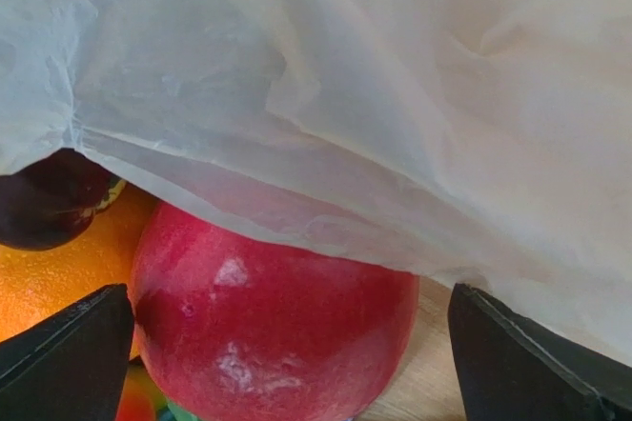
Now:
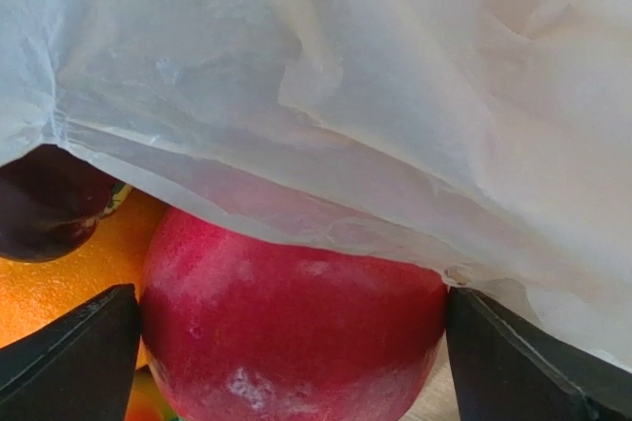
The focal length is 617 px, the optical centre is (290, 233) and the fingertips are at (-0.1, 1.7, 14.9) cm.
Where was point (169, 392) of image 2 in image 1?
[160, 371]
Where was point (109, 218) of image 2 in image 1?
[103, 213]
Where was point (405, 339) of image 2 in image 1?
[377, 319]
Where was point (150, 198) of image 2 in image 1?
[147, 196]
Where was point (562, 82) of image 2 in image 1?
[519, 90]
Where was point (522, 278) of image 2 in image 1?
[479, 264]
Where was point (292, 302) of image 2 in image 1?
[274, 283]
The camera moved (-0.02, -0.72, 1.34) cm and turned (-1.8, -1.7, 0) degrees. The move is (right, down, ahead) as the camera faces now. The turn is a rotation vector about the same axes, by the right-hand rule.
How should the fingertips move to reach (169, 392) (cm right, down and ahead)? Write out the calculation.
Same point in image 1: (160, 371)
Lens distortion: small
Corrected for the turn = (160, 371) rotated by (1.8, 1.7, 0) degrees = (180, 350)
Parallax in y = 350 − 392 = -42 px
Pixels from centre = 350 − 233 = 117 px
Depth = (focal length × move down − pixels from centre × move ahead) ÷ parallax = (617 × (-0.72) − 117 × 1.34) ÷ (-42) = (-444.24 − 156.78) ÷ (-42) = -601.02 ÷ (-42) = 14.3 cm
Right of the camera = (x − centre x) × depth ÷ focal length = (169 − 290) × 14.3 ÷ 617 = -2.8 cm
Down from the camera = (y − centre y) × depth ÷ focal length = (392 − 233) × 14.3 ÷ 617 = 3.7 cm
From the fingertips = (right, down, depth) − fingertips = (-2.8, 3.7, 14.3) − (-0.1, 1.7, 14.9) = (-2.7, 2.0, -0.6) cm
If I closed now, would that point be between the fingertips? maybe
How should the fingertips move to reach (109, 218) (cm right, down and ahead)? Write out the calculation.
Same point in image 1: (103, 213)
Lens distortion: small
Corrected for the turn = (103, 213) rotated by (1.8, 1.7, 0) degrees = (123, 194)
Parallax in y = 194 − 218 = -24 px
Pixels from centre = 194 − 233 = -39 px
Depth = (focal length × move down − pixels from centre × move ahead) ÷ parallax = (617 × (-0.72) − (-39) × 1.34) ÷ (-24) = (-444.24 − (-52.26)) ÷ (-24) = -391.98 ÷ (-24) = 16.3 cm
Right of the camera = (x − centre x) × depth ÷ focal length = (109 − 290) × 16.3 ÷ 617 = -4.8 cm
Down from the camera = (y − centre y) × depth ÷ focal length = (218 − 233) × 16.3 ÷ 617 = -0.4 cm
From the fingertips = (right, down, depth) − fingertips = (-4.8, -0.4, 16.3) − (-0.1, 1.7, 14.9) = (-4.7, -2.1, 1.4) cm
If I closed now, would that point be between the fingertips? no
